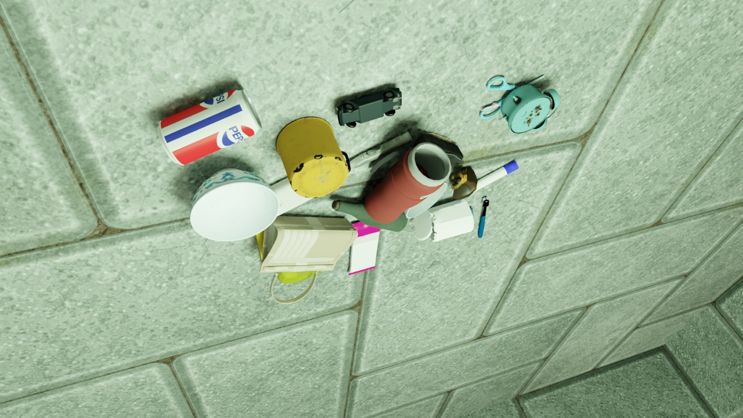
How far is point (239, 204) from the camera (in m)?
0.852
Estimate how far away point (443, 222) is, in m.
1.131
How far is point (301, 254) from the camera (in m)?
1.040
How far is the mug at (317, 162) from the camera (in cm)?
87.8
